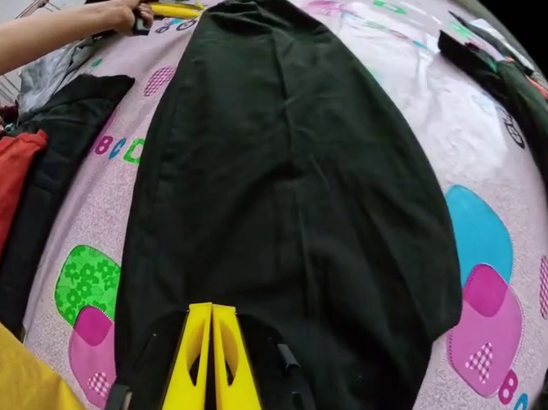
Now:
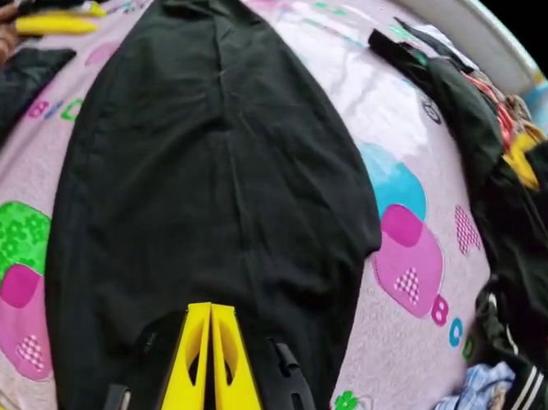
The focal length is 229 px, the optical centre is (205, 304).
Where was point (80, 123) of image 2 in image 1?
[144, 166]
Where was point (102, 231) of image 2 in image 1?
[168, 289]
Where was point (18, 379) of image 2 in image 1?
[87, 406]
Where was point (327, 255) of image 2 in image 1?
[396, 340]
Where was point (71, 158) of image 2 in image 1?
[137, 206]
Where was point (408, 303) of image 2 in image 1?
[477, 382]
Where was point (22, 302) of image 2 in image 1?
[95, 341]
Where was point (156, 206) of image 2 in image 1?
[220, 268]
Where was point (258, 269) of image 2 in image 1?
[319, 351]
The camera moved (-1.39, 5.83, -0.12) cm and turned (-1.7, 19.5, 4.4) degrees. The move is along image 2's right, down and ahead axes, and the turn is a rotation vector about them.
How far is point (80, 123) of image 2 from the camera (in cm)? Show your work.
Match in image 1: (144, 166)
Lens distortion: too large to triangulate
Depth by eye ≈ 21.5 cm
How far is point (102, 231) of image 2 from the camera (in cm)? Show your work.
Match in image 1: (168, 289)
Lens distortion: too large to triangulate
Depth by eye ≈ 21.7 cm
